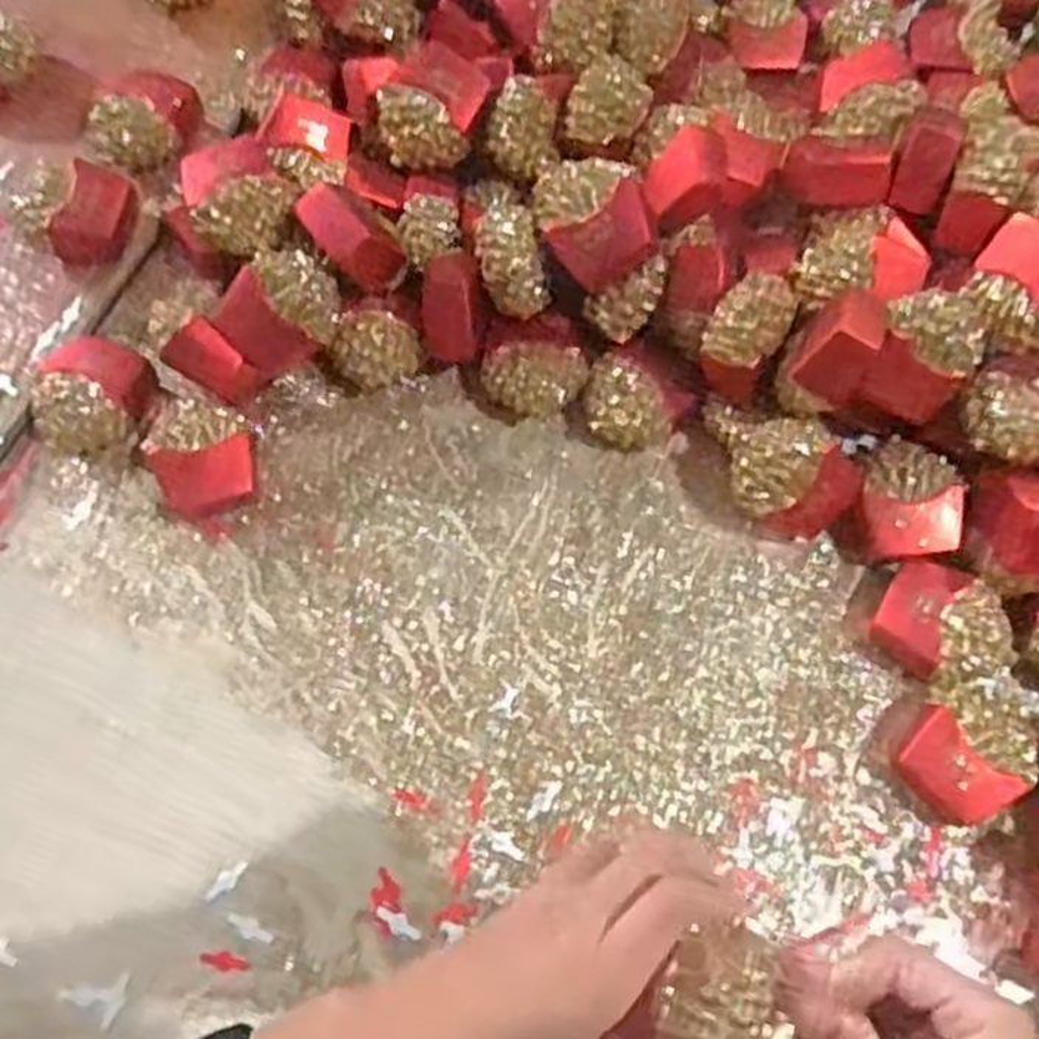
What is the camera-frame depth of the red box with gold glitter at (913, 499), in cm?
70.2
